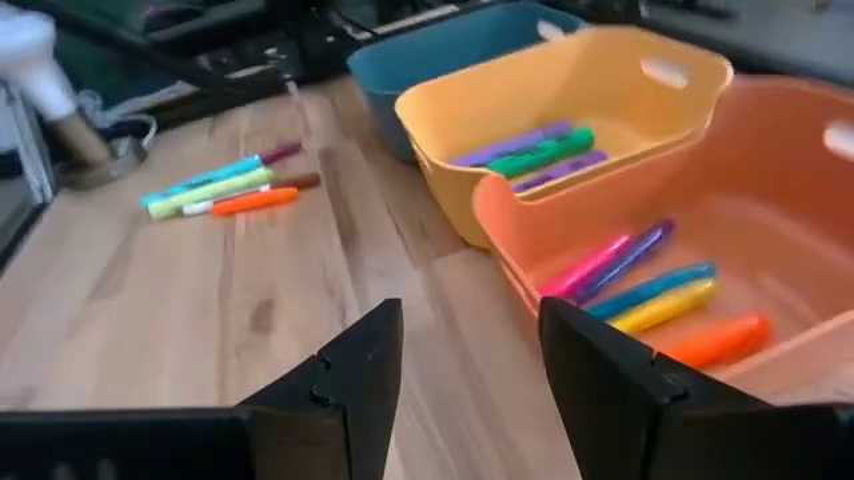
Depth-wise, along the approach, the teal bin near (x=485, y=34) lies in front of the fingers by 15.6 in.
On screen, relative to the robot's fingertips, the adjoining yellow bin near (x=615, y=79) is higher.
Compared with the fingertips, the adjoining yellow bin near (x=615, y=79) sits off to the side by 5.7 in right.
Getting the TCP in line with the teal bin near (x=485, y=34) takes 1.8 in right and 3.9 in up.
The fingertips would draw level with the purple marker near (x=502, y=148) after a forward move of 10.8 in.
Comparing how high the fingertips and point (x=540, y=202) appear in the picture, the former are lower.
